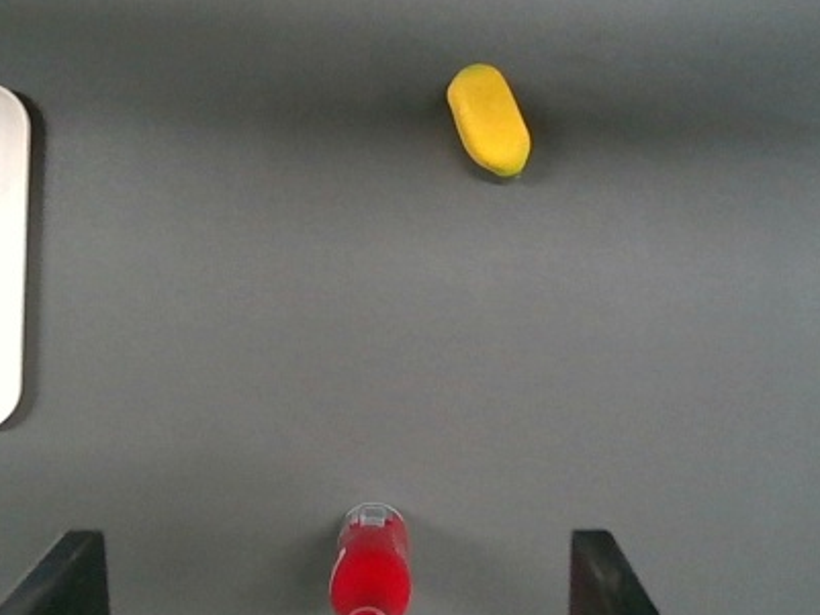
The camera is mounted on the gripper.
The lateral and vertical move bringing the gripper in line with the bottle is 4 mm right and 171 mm down.
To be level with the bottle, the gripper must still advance 313 mm.
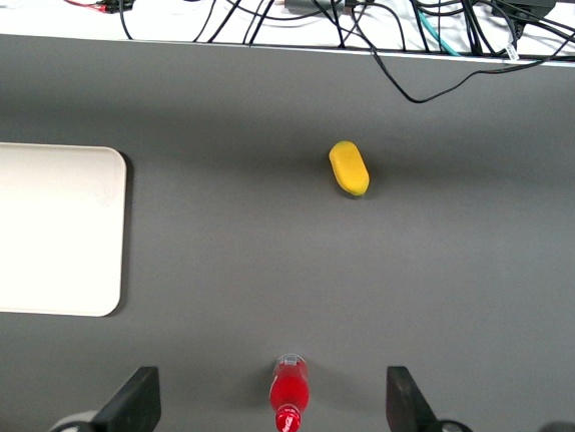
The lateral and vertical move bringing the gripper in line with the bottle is 4 mm right and 173 mm down.
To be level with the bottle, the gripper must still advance 310 mm.
